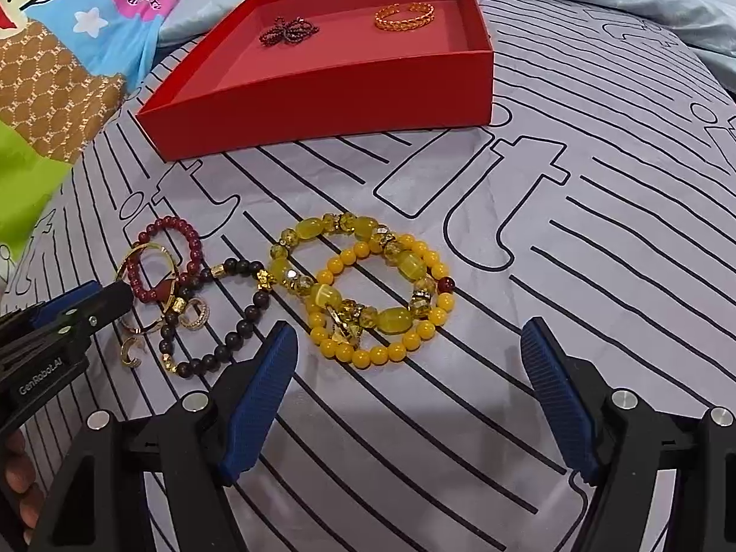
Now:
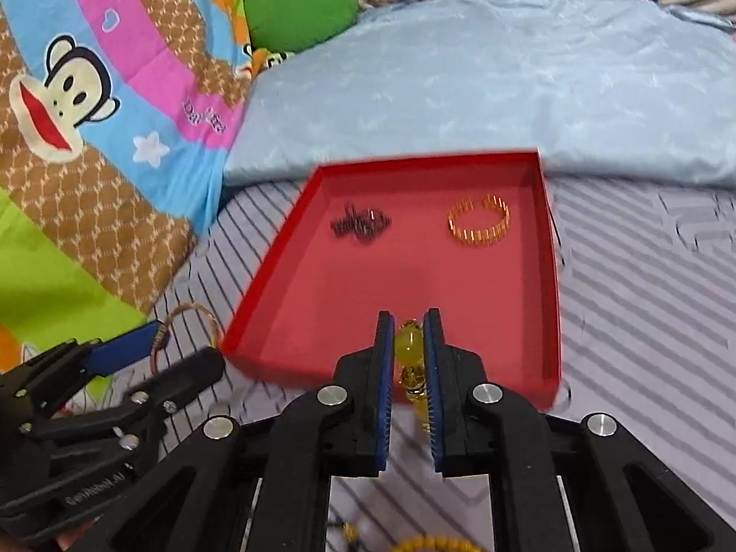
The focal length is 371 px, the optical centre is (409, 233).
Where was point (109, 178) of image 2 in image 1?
[49, 47]
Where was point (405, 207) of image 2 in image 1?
[333, 20]
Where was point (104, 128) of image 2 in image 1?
[48, 7]
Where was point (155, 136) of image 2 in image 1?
[96, 11]
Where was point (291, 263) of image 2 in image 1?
[220, 66]
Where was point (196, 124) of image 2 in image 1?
[134, 4]
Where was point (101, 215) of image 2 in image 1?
[38, 81]
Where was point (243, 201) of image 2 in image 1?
[176, 52]
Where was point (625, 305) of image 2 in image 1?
[557, 61]
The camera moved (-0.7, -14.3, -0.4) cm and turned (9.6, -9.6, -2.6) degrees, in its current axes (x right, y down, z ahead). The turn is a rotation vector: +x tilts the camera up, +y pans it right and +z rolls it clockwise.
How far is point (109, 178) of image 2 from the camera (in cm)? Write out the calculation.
Same point in image 1: (49, 47)
Lens distortion: too large to triangulate
Depth by eye ~ 38.4 cm
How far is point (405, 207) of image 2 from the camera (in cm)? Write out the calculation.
Same point in image 1: (333, 20)
Lens distortion: too large to triangulate
Depth by eye ~ 39.0 cm
